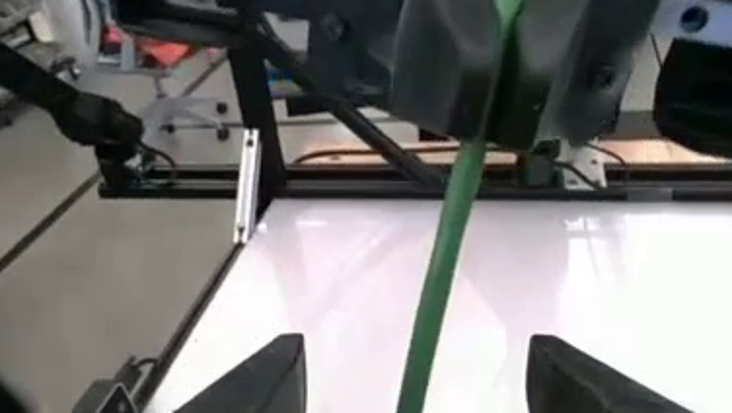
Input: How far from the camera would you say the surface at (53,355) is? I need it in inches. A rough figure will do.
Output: 73 inches.
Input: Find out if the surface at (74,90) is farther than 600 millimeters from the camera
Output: yes
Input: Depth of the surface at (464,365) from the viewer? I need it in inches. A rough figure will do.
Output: It's 23 inches away.
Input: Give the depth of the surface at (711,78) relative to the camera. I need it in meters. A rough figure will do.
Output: Depth: 0.17 meters.
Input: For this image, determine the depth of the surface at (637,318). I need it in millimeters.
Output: Depth: 610 millimeters.
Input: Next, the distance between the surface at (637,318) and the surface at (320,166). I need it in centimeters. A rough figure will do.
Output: Approximately 48 centimeters.
